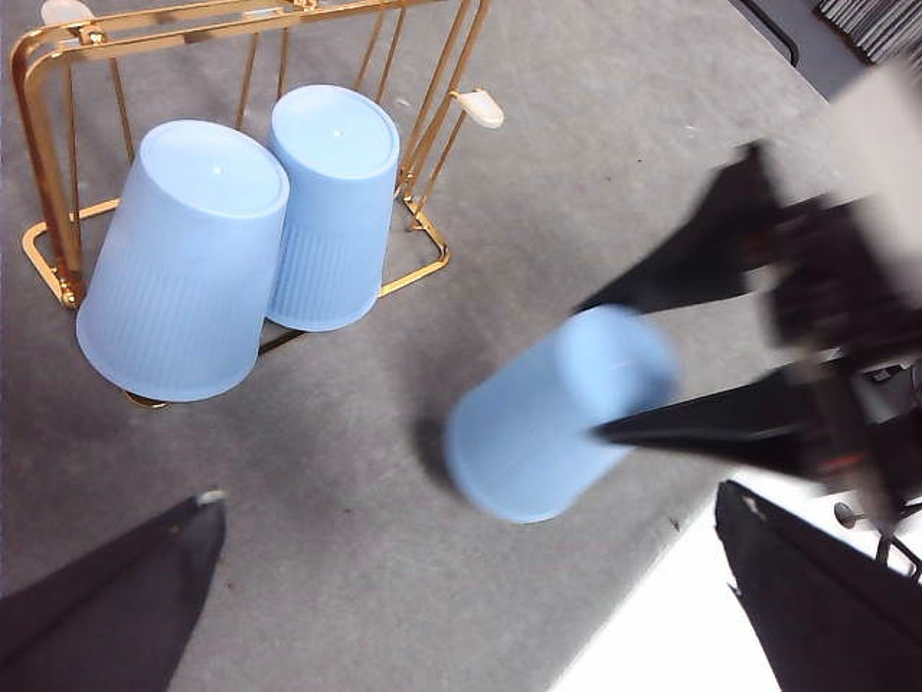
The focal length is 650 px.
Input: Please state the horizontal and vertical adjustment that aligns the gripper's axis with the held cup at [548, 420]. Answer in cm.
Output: Right by 3.2 cm; down by 5.8 cm
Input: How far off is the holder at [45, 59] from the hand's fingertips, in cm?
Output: 21.6 cm
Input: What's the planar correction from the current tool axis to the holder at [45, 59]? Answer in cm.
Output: Left by 14.5 cm; up by 8.4 cm
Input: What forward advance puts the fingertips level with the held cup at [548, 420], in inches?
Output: 5.9 in
